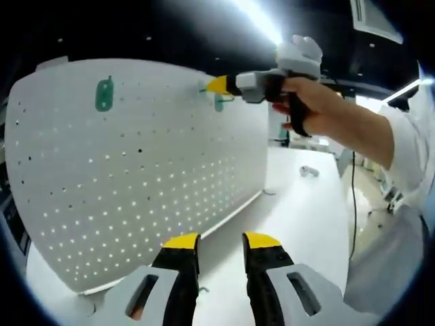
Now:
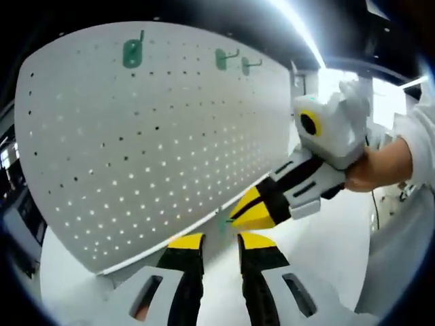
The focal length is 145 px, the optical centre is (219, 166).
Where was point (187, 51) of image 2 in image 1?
[157, 91]
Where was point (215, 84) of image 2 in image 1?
[185, 125]
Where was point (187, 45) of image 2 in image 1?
[158, 85]
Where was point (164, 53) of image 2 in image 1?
[134, 95]
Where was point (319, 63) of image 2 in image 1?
hidden
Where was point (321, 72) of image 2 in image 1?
hidden
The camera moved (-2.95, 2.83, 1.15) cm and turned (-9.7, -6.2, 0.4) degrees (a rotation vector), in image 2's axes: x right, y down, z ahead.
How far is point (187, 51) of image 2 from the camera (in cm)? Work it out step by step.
In image 1: (157, 91)
Lens distortion: too large to triangulate
Depth by eye: about 16.5 cm
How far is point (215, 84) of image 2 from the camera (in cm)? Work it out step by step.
In image 1: (185, 125)
Lens distortion: too large to triangulate
Depth by eye: about 22.3 cm
